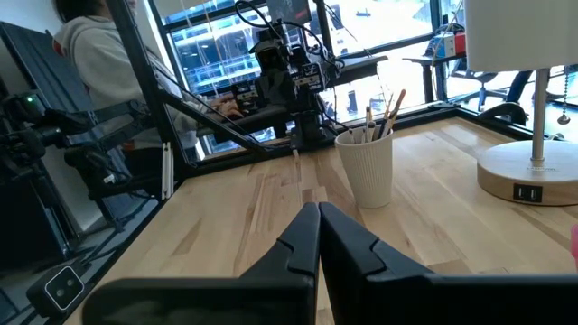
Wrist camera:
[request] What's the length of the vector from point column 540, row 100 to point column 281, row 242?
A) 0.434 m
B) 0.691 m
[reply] A
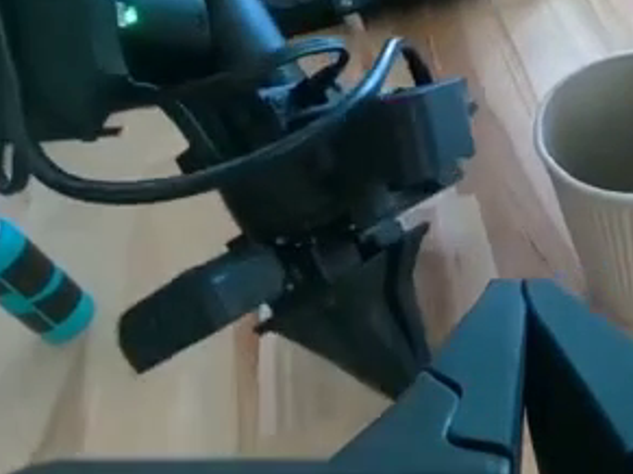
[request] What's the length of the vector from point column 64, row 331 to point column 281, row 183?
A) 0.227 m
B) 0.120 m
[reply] A
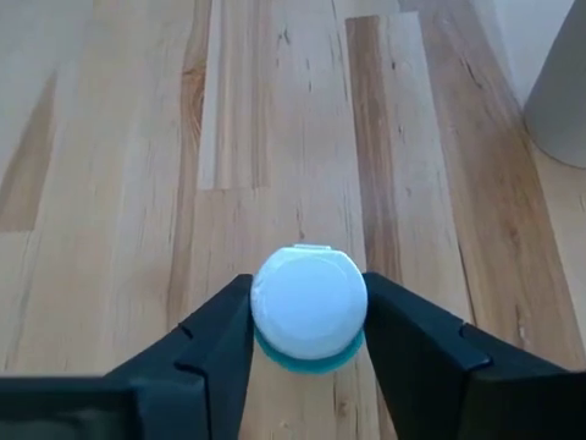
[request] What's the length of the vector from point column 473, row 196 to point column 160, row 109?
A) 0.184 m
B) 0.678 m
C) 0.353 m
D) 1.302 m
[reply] A
